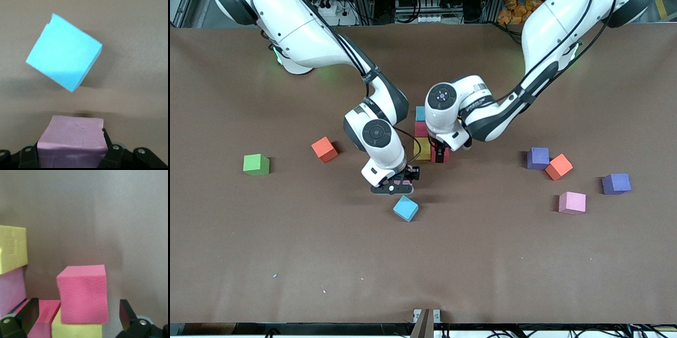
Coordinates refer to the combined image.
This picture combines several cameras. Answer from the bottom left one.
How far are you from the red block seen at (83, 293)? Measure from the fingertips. ~0.018 meters
